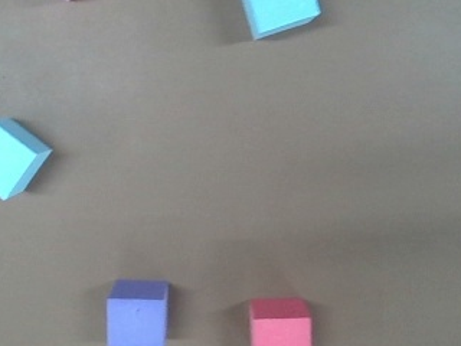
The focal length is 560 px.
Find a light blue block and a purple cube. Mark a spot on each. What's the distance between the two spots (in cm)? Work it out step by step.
Light blue block: at (3, 159), depth: about 56.5 cm
Purple cube: at (139, 303), depth: about 59.0 cm
Offset across the image: about 20.2 cm
Depth offset = 59.0 - 56.5 = 2.5 cm
Distance = sqrt(offset across the image^2 + depth offset^2) = sqrt(20.2^2 + 2.5^2) = 20.4 cm
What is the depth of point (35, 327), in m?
0.662
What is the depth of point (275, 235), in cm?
63.1
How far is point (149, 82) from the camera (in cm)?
60.6
